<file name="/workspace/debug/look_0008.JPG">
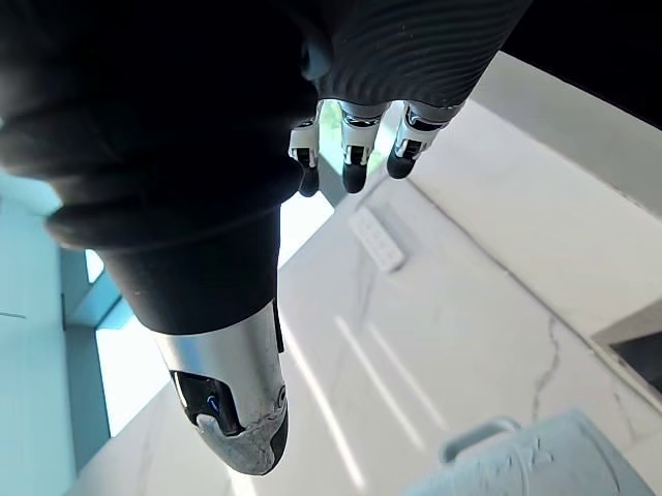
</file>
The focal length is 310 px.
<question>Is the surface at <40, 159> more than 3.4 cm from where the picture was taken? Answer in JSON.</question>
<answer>{"estimate": true}</answer>
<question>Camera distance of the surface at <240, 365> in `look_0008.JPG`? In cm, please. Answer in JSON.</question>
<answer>{"estimate_cm": 6.9}</answer>
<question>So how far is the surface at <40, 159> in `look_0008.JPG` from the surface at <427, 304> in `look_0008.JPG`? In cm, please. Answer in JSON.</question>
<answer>{"estimate_cm": 75.8}</answer>
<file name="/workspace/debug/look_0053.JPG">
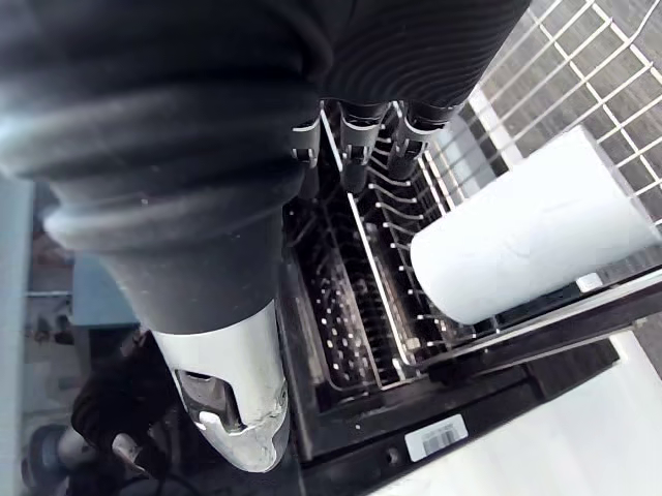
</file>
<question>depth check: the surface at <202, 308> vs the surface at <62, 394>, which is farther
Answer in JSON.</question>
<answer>{"estimate": "surface at <62, 394>"}</answer>
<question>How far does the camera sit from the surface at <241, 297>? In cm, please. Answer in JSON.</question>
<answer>{"estimate_cm": 6.3}</answer>
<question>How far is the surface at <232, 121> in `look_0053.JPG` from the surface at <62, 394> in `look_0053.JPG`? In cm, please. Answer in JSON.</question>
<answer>{"estimate_cm": 16.6}</answer>
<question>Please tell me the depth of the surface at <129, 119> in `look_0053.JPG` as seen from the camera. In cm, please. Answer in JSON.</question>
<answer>{"estimate_cm": 4.1}</answer>
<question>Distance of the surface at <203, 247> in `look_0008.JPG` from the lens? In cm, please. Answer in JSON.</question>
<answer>{"estimate_cm": 5.3}</answer>
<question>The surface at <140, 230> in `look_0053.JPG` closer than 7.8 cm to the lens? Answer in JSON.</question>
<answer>{"estimate": true}</answer>
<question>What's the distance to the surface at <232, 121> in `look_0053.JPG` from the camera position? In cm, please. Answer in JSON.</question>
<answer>{"estimate_cm": 4.5}</answer>
